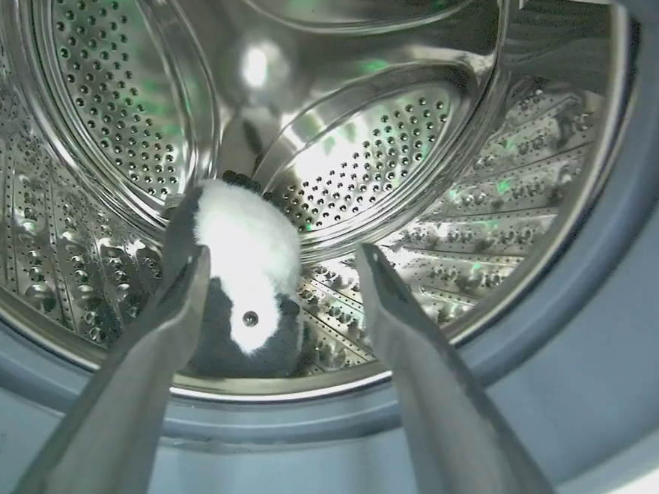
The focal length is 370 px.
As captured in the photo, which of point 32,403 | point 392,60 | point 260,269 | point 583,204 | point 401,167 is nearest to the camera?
point 583,204

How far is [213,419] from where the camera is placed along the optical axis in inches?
8.68

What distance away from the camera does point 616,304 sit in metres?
0.137

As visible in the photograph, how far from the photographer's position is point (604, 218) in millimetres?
143

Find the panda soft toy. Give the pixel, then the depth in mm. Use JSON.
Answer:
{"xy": [251, 274], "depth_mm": 329}

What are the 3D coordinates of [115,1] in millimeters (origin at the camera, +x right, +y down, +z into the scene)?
(-220, -255, 341)

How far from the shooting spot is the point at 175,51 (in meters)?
0.372

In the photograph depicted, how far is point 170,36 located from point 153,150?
5.19 inches

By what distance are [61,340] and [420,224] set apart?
1.272 feet

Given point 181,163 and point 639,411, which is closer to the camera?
point 639,411

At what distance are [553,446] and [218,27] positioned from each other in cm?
42.7

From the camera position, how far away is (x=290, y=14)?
0.366 metres

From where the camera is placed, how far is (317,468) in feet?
0.653

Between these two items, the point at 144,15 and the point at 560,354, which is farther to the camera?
the point at 144,15

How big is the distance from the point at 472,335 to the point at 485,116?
0.318 metres

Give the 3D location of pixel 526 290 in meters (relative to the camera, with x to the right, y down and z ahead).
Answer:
(0.088, 0.019, 0.175)

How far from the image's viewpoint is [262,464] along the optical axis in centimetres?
20.2

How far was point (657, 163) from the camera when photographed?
0.411 ft
